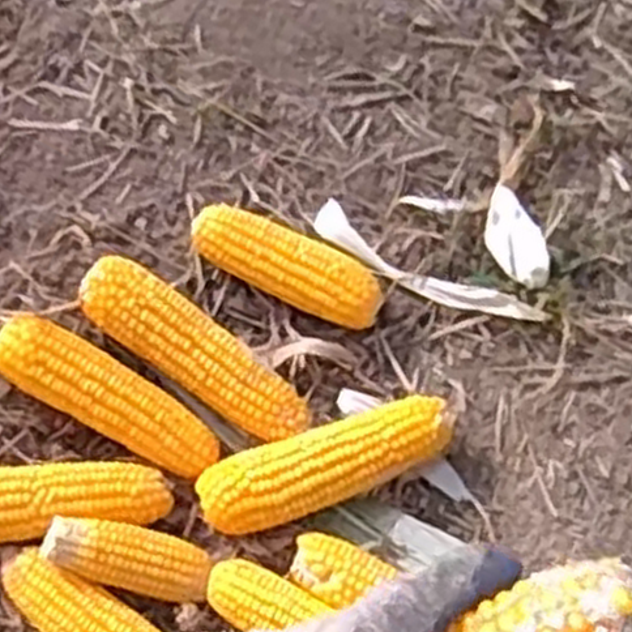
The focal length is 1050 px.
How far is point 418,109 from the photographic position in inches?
35.77

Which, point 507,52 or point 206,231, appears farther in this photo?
point 507,52

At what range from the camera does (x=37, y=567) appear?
71.1cm

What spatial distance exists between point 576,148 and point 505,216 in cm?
10.2

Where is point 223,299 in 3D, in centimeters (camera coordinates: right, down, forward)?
(-7.2, -1.2, 82.3)

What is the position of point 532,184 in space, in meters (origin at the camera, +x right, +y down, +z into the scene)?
(0.182, -0.109, 0.892)

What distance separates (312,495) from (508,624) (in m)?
0.467

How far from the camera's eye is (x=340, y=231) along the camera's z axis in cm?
84.6

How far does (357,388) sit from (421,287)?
95 mm

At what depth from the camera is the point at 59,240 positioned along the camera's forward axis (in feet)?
2.713

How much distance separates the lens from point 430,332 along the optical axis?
829 millimetres

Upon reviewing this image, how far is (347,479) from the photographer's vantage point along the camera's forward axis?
0.742 metres

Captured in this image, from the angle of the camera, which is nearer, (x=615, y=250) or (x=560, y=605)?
(x=560, y=605)

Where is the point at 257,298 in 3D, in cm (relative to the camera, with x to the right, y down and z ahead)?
(-4.6, -1.3, 83.0)

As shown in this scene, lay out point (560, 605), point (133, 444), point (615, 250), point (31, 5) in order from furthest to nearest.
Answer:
point (31, 5) > point (615, 250) > point (133, 444) > point (560, 605)

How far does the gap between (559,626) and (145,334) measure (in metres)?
0.533

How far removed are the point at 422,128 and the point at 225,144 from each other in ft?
0.548

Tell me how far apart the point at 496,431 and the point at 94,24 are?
0.496 m

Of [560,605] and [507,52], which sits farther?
[507,52]

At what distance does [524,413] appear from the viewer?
79.6 centimetres

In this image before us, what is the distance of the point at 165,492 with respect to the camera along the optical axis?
0.755 metres

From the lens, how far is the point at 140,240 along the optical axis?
32.85 inches

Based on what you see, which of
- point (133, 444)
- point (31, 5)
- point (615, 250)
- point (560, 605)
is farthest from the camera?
point (31, 5)
